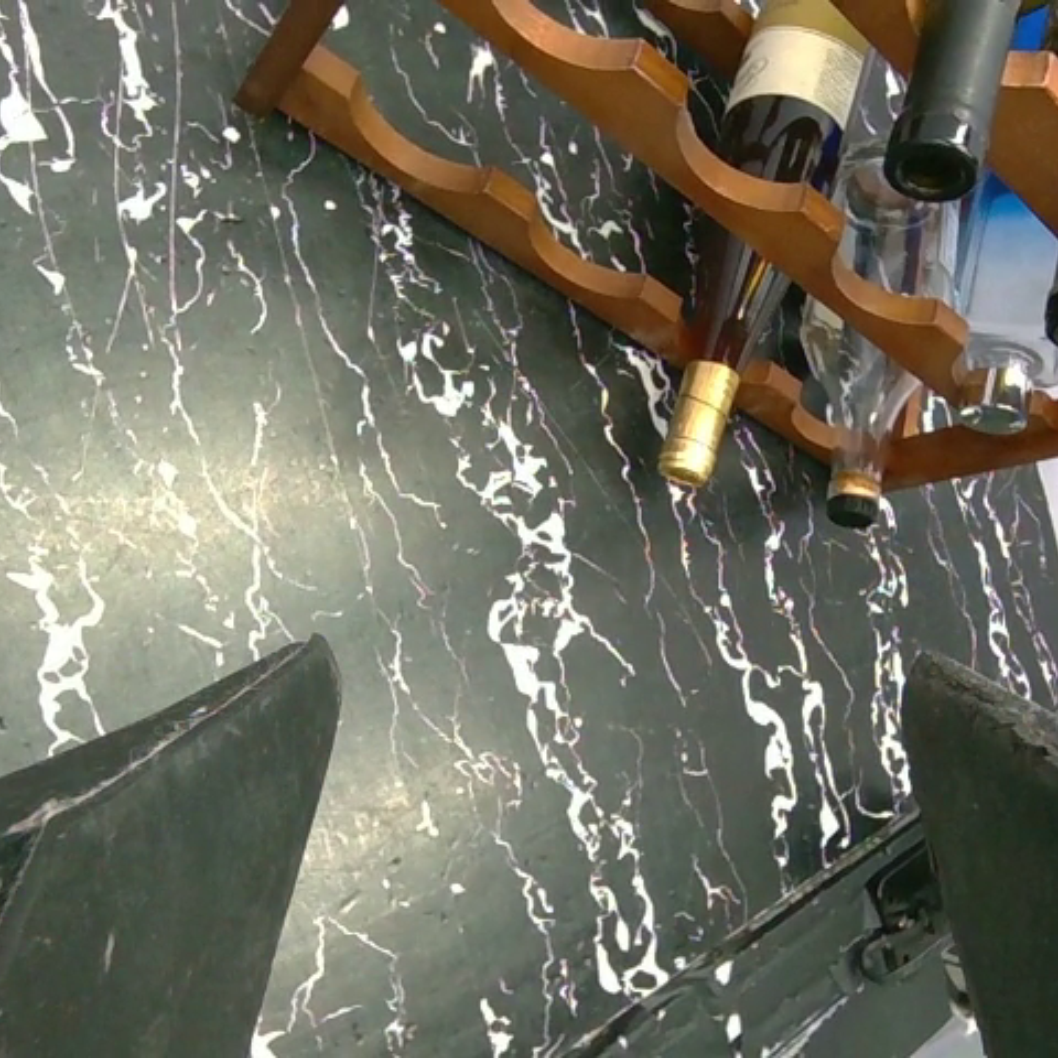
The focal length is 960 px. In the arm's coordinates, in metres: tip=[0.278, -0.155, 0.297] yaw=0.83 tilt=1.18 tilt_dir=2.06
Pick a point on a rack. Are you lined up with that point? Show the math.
Rack: pixel (613, 78)
Where the gripper would land if it went straight down: (160, 688)
Gap right in the picture: about 0.104 m
Gap up in the picture: about 0.227 m
Picture right, in the arm's axes = (cos(yaw), sin(yaw)) = (cos(0.83), sin(0.83)) = (0.675, 0.738)
Picture up, in the arm's axes = (-sin(yaw), cos(yaw)) = (-0.738, 0.675)
Move = gap right * picture right + gap up * picture up = 0.104 * (0.675, 0.738) + 0.227 * (-0.738, 0.675) = (-0.097, 0.230) m
Target = tip + move = (0.278, -0.155) + (-0.097, 0.230) = (0.181, 0.075) m
Distance to move = sqrt((-0.097)^2 + 0.230^2) = 0.250 m
Lined up (within 0.02 m)? 0.250 >= 0.02, so no
